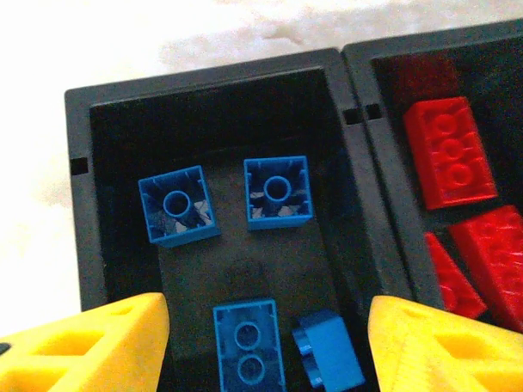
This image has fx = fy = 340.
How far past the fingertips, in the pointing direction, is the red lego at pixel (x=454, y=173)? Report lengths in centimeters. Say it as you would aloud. eleven centimetres
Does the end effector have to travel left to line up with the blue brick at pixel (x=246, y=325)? yes
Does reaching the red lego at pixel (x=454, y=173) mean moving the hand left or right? right
